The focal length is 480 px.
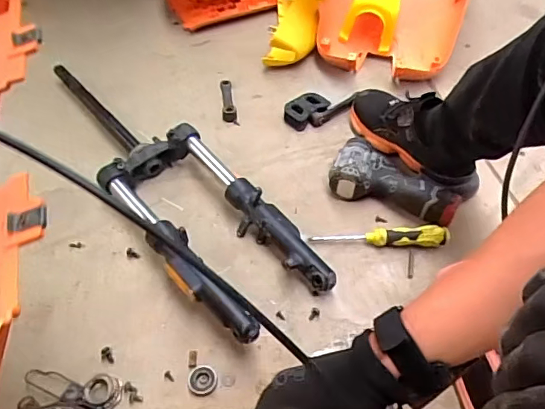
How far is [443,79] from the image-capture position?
1.010 metres

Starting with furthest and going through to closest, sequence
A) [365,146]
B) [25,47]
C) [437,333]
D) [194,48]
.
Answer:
[194,48] → [365,146] → [437,333] → [25,47]

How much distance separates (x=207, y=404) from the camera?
0.565 metres

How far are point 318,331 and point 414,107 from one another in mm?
373

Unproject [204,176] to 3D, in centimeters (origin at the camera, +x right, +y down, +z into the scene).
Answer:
(-11.7, -4.8, 81.9)

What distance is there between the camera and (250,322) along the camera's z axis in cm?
57.3

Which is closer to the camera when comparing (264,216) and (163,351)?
(163,351)

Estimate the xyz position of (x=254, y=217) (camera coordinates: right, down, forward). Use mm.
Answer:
(-27, 19, 700)

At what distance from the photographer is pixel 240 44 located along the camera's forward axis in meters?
1.087

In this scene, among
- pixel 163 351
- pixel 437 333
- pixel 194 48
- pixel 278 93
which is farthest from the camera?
pixel 194 48

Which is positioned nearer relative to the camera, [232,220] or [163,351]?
[163,351]

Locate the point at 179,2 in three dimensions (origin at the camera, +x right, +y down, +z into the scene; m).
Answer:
(-0.227, -0.492, 1.173)

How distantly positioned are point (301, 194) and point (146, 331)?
32.3 cm

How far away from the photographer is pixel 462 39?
3.614 ft

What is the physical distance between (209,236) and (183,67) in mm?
471

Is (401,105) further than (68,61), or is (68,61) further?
(68,61)

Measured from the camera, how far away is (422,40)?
41.62 inches

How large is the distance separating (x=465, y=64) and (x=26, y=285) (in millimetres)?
968

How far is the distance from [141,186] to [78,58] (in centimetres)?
43.1

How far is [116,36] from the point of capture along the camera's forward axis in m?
1.115

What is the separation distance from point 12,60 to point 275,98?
0.719 m

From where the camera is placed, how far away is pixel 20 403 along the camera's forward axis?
55.5 cm

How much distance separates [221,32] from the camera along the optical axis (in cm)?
112.2
